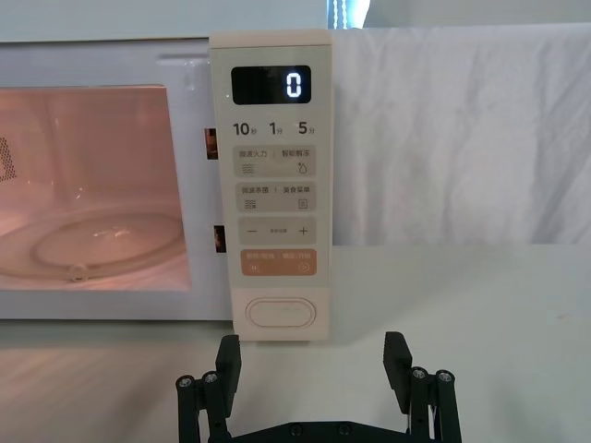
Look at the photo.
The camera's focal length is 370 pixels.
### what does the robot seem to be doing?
it seems to be working with the microwave, which is open and empty, though the gripper isn't touching it yet.

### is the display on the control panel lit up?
yes, it's lit and showing a 0.

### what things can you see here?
a microwave with a control panel, a white cloth, a pale tabletop and the black gripper fingers.

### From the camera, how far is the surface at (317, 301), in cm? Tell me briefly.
Somewhere near 29.2 centimeters.

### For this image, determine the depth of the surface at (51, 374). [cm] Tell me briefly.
It's about 29.0 centimeters away.

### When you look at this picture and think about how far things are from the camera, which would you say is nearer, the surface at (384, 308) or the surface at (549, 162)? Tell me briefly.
The surface at (384, 308) sits closer.

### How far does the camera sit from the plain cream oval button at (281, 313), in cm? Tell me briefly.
Maybe 29.6 centimeters.

